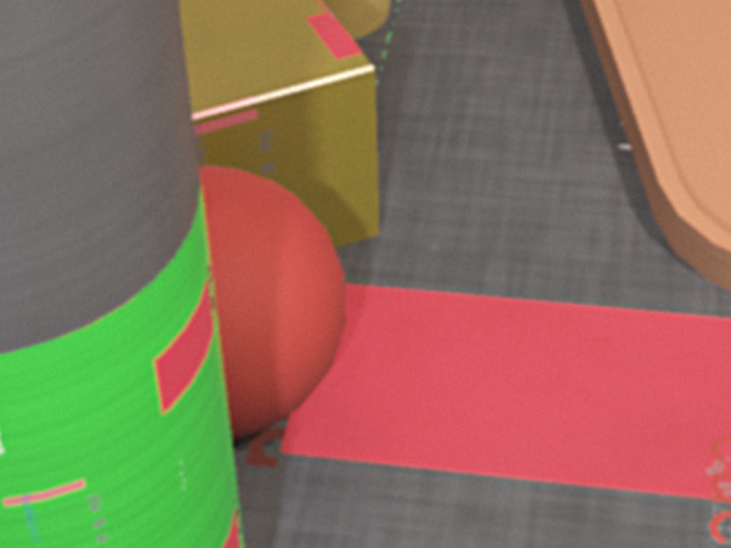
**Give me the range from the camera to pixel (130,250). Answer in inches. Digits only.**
12.0

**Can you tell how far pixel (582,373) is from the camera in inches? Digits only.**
20.0

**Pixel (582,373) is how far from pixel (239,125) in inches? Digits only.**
5.0

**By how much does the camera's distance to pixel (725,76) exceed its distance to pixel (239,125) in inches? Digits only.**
4.3

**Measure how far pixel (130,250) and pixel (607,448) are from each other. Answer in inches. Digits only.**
8.7

